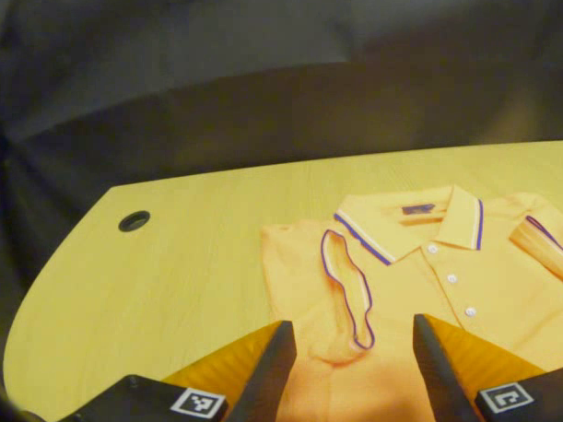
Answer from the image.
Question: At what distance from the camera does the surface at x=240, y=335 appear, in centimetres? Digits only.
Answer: 22.3

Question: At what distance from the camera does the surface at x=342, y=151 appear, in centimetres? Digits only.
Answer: 48.2

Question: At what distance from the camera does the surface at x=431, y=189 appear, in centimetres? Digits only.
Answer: 33.3

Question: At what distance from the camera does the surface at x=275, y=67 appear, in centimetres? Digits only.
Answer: 40.9

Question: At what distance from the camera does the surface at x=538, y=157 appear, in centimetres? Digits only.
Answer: 36.5

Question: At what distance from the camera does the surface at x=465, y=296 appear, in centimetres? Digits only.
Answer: 20.1

